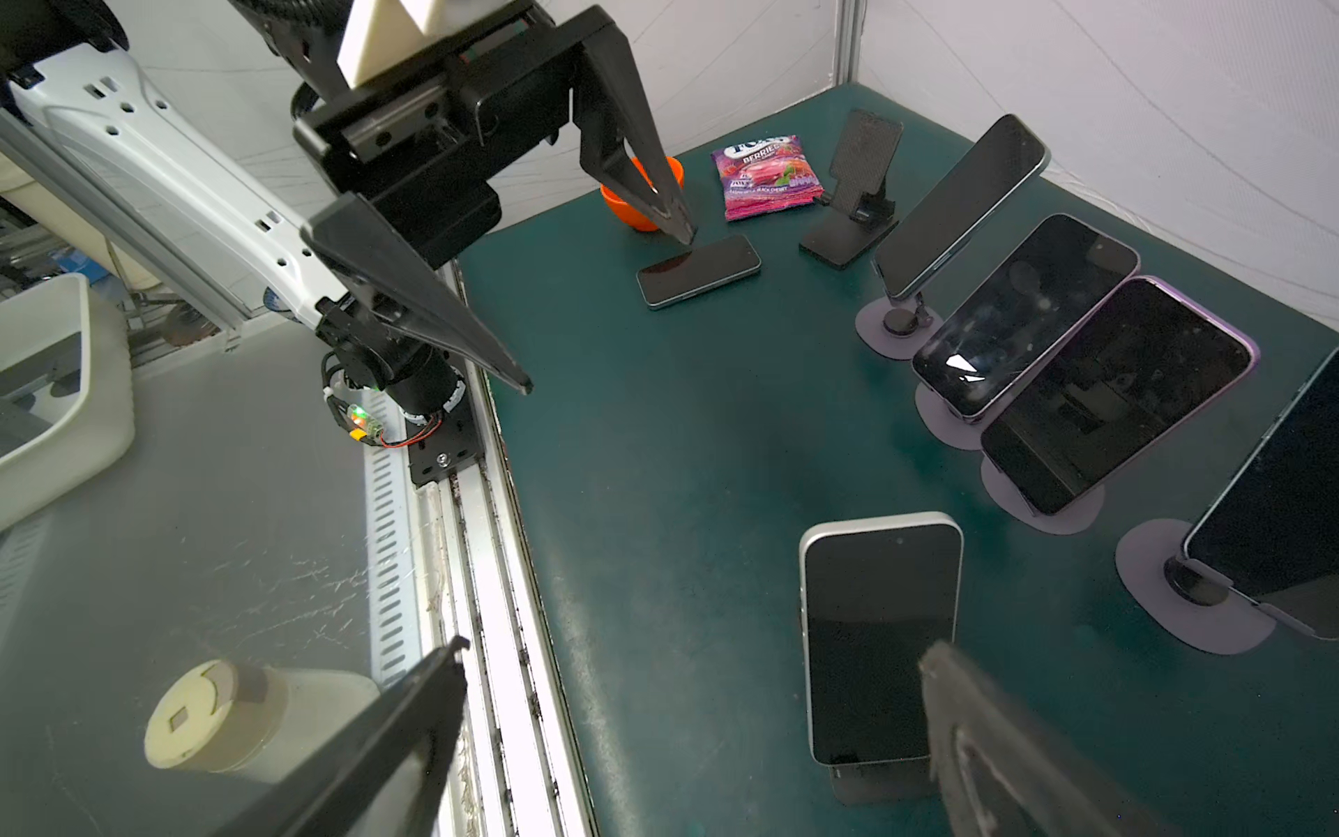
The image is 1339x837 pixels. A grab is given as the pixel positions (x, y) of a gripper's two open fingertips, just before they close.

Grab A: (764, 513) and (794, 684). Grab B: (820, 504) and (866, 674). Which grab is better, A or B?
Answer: B

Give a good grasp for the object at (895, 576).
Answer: [[780, 578], [979, 585]]

